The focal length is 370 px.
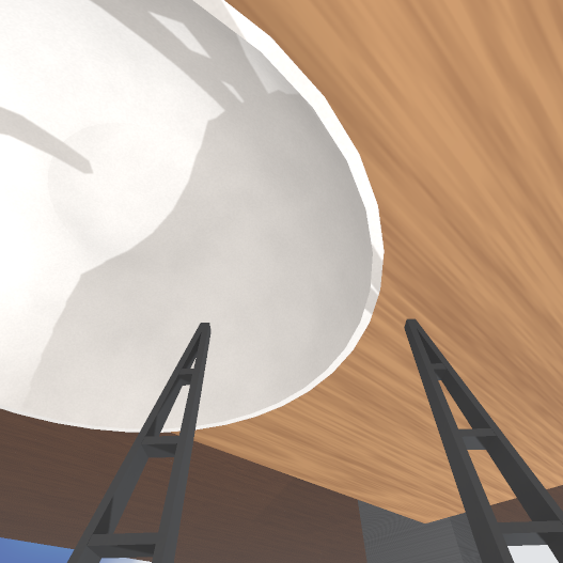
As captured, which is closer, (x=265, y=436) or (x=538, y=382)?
(x=538, y=382)

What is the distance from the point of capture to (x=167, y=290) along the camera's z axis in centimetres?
17.3

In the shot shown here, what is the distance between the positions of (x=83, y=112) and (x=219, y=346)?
106mm

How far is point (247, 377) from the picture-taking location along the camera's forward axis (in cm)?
16.5

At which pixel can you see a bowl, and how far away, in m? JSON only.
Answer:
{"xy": [162, 206], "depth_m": 0.144}

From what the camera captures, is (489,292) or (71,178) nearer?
(71,178)

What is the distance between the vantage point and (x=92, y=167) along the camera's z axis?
0.133m

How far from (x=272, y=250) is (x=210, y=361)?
62 millimetres

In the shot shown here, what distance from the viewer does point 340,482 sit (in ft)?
1.142

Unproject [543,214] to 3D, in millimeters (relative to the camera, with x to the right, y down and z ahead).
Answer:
(110, -28, 154)

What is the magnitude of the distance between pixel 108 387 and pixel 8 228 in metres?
0.078

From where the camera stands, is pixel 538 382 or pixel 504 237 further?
pixel 538 382

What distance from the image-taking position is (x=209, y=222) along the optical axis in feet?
0.491

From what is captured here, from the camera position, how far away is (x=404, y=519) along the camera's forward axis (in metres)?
1.618

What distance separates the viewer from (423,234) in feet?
0.525

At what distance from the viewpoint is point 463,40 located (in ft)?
0.366

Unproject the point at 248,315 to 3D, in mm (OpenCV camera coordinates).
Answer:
(-15, 15, 168)

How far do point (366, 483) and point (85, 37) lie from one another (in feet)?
1.257
